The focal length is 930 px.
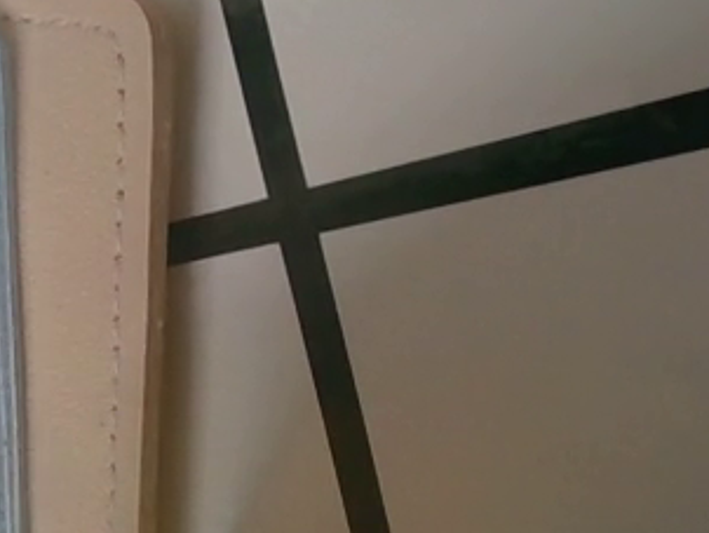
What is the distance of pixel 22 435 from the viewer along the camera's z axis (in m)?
0.09

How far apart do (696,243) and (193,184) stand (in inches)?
1.60

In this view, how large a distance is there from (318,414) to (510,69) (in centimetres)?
3.3

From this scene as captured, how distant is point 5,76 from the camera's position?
0.08 metres

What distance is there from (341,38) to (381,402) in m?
0.03

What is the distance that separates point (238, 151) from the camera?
81mm

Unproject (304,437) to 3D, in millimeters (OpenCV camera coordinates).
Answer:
(-5, 15, 83)

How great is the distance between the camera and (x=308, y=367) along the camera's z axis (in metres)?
0.08

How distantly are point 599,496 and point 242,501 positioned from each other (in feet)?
0.10

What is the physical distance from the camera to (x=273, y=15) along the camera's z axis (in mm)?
77

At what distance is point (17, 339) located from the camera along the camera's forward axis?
86 mm

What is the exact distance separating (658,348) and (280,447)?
0.108 feet

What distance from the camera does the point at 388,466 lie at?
0.265 feet

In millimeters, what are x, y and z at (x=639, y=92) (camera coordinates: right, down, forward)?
(19, -12, 68)

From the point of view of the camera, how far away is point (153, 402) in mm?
87

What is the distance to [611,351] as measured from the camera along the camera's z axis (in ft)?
0.24

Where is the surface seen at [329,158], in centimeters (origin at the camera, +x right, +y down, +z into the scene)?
(-0.2, -0.9, 7.8)

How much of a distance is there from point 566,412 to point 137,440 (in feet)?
0.13
